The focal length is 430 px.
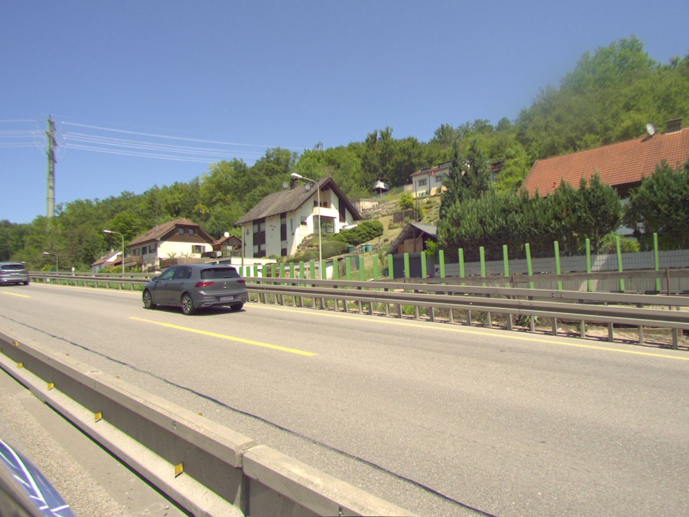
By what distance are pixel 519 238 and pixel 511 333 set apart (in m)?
10.0

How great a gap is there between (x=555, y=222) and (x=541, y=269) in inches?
84.3

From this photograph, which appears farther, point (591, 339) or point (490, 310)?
point (490, 310)

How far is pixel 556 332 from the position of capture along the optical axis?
864 centimetres

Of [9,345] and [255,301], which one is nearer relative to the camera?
[9,345]

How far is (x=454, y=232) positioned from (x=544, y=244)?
4143 mm

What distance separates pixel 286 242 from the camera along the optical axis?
180ft

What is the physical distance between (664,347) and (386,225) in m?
57.8

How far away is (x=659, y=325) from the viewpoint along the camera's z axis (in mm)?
7297

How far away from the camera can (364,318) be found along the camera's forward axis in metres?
11.6

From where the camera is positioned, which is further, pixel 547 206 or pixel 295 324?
pixel 547 206

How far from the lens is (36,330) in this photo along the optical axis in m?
10.5

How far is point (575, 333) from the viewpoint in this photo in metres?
8.74

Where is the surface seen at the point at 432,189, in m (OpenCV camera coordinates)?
(15.23, -11.47, 72.97)

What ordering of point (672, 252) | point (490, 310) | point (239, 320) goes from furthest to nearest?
1. point (672, 252)
2. point (239, 320)
3. point (490, 310)

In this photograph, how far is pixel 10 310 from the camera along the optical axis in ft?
51.3

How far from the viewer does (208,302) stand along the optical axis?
11620 mm

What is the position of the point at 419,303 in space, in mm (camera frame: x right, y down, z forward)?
(1895, 1104, 10736)

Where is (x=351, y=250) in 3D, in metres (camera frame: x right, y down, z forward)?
(0.88, -0.97, 51.30)

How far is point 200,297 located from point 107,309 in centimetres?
529

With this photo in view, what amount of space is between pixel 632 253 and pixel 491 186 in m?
10.7

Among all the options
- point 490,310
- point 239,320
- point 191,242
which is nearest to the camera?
point 490,310

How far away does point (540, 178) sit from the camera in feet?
104
